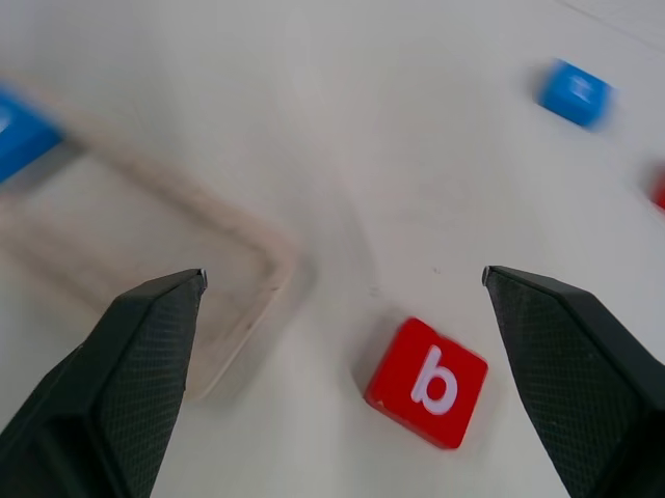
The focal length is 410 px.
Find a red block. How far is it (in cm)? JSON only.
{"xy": [426, 384], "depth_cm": 12.9}
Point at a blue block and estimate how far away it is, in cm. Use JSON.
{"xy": [574, 93], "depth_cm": 20.2}
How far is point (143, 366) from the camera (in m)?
0.068
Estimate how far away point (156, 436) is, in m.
0.073
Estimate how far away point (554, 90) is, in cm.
20.2
